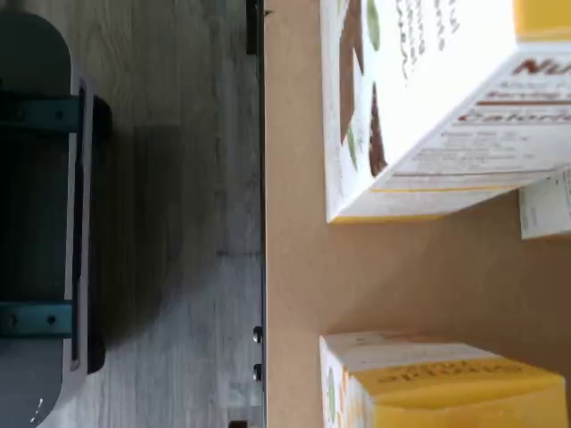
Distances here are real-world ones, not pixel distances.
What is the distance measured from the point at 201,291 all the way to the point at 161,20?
1.672 feet

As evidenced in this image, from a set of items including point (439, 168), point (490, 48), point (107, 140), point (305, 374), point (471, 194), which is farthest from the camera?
point (107, 140)

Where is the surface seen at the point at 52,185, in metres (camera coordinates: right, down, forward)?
(-0.286, -0.046, 0.644)

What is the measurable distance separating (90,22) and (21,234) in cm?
53.5

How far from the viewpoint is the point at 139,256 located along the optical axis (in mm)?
959

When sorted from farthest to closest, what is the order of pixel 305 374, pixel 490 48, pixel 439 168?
1. pixel 305 374
2. pixel 439 168
3. pixel 490 48

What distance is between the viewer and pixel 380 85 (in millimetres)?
127

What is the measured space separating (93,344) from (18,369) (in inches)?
7.13

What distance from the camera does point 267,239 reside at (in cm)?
25.4

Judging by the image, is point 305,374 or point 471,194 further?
point 305,374

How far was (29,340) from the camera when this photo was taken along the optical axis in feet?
1.91

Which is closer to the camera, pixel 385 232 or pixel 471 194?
pixel 471 194

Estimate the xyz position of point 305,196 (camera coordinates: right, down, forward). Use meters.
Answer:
(0.006, -0.013, 0.258)

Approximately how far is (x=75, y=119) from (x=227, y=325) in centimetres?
46.8

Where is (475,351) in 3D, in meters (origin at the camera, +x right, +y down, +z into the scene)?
(0.056, 0.039, 0.164)

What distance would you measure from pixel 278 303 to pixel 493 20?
0.20 m

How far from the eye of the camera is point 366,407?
5.01 inches

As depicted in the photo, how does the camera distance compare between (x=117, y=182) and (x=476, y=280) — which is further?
(x=117, y=182)

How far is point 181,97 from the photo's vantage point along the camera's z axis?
99.7cm

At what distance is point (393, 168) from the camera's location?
13.1cm

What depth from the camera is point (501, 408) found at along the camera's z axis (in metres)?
0.12

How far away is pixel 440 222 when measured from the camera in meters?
0.26

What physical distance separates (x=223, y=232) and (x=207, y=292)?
0.11 metres
